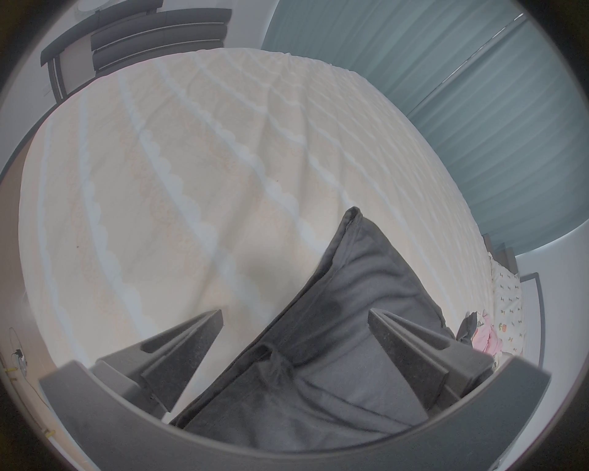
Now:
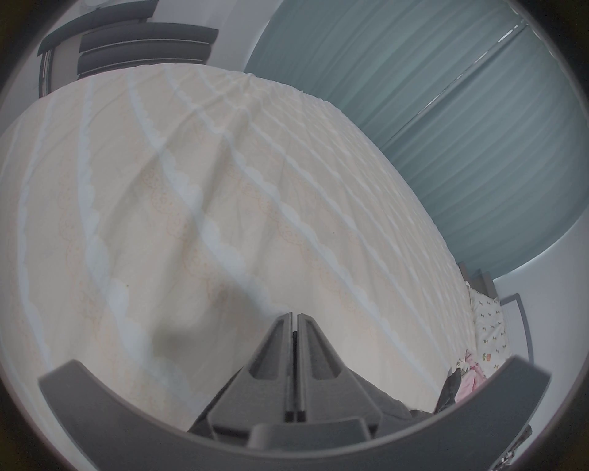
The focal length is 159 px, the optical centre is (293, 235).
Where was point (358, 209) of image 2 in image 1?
[390, 162]
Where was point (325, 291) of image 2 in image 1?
[374, 203]
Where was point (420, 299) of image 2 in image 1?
[439, 236]
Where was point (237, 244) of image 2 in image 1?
[328, 169]
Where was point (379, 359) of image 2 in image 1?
[411, 257]
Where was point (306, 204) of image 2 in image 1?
[357, 154]
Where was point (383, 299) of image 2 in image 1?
[411, 222]
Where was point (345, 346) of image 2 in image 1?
[389, 237]
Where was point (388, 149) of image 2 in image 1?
[415, 116]
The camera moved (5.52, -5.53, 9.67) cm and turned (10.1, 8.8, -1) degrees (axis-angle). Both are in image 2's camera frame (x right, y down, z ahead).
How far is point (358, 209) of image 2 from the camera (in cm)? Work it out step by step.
Match in image 1: (390, 162)
Lens distortion: too large to triangulate
Depth by eye ≈ 24.4 cm
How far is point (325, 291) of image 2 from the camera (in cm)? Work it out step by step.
Match in image 1: (374, 203)
Lens distortion: too large to triangulate
Depth by eye ≈ 13.6 cm
